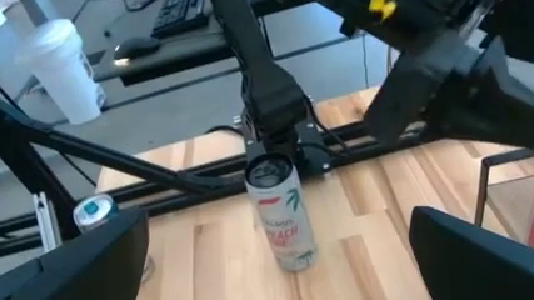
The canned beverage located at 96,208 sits 50 centimeters from the camera.
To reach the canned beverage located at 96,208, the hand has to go left.
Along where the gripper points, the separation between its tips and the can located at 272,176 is 29 centimeters.
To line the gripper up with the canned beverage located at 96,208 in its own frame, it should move 19 centimeters to the left and 18 centimeters down.
